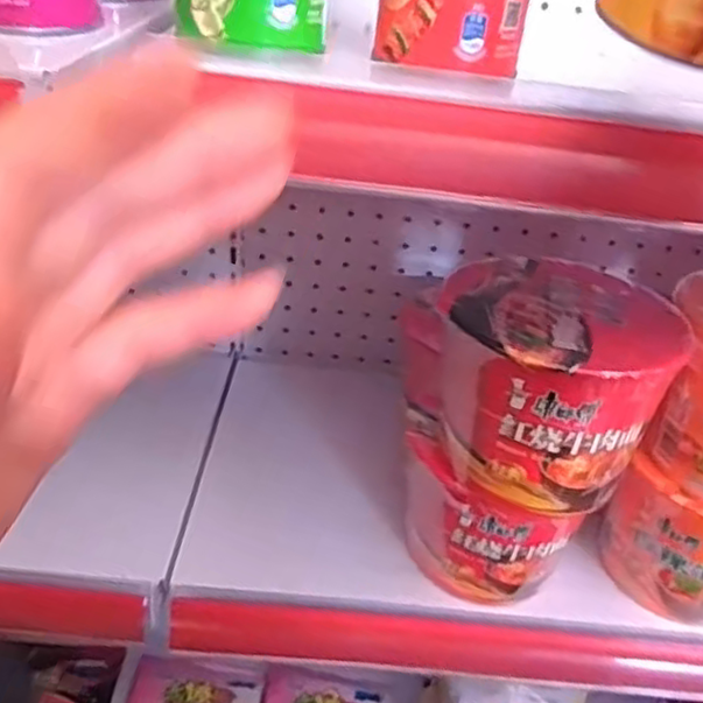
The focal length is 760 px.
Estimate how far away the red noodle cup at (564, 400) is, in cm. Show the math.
Edges: (563, 260), (564, 513)
Real size ≈ 14.4 cm
Apparent size = √((564 − 563)² + (513 − 260)²) = 253 px
Depth = focal length × real size ÷ apparent size = 760 × 14.4 ÷ 253 = 43.3 cm
